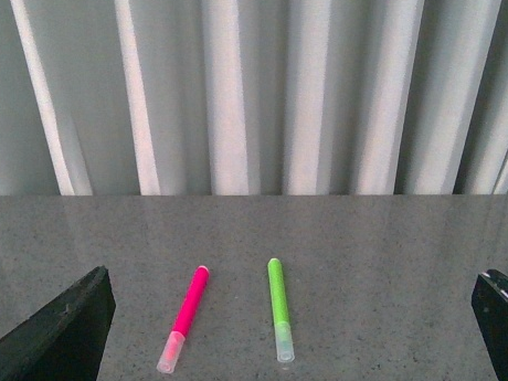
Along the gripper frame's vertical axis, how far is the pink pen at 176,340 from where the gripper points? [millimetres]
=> down by 266 millimetres
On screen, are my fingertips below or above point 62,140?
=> below
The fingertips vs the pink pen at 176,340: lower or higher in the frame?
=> higher
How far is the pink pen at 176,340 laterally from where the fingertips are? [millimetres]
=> left by 77 millimetres
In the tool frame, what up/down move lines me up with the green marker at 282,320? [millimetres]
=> down by 265 millimetres
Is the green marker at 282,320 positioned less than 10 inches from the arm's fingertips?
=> no
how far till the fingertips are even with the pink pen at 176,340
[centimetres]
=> 20.7 centimetres
